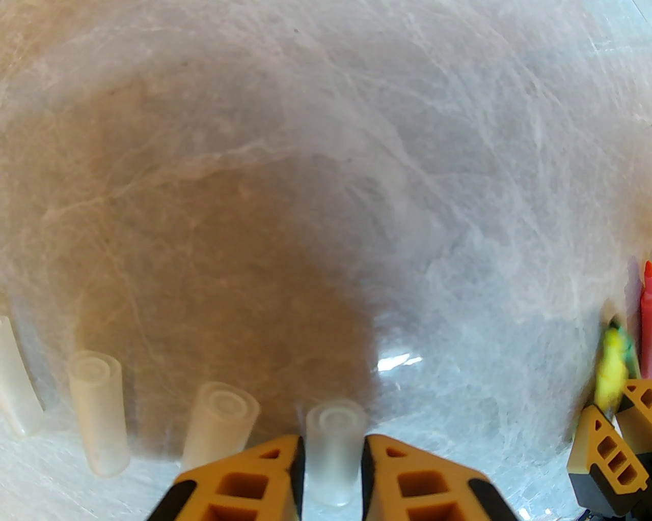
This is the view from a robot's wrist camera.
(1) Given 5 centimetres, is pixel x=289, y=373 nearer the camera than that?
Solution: Nope.
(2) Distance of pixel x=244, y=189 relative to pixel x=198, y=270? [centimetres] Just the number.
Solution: 2.1
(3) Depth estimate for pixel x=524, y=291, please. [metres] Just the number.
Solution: 0.094
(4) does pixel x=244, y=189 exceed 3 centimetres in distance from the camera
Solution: Yep.
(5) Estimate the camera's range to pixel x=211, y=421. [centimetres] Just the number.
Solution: 8.1
